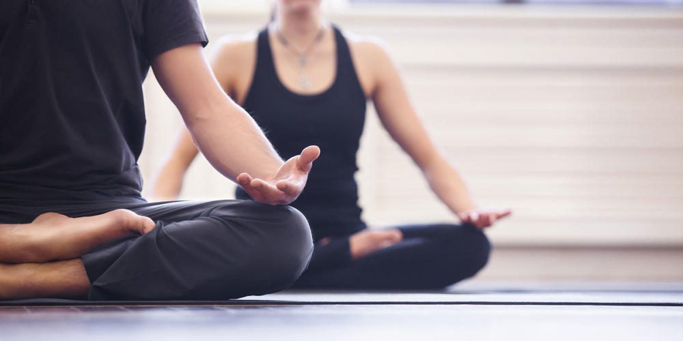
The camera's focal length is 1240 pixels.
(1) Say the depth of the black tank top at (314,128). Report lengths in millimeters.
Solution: About 3139 mm from the camera.
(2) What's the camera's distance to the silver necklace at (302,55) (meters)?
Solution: Roughly 3.291 m.
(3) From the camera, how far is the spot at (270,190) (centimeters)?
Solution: It's roughly 231.0 cm from the lens.
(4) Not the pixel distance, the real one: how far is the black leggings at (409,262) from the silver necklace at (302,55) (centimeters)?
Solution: That's roughly 63.1 cm.
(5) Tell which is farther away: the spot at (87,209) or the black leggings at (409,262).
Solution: The black leggings at (409,262).
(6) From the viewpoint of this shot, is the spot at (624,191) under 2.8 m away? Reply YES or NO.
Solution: NO.
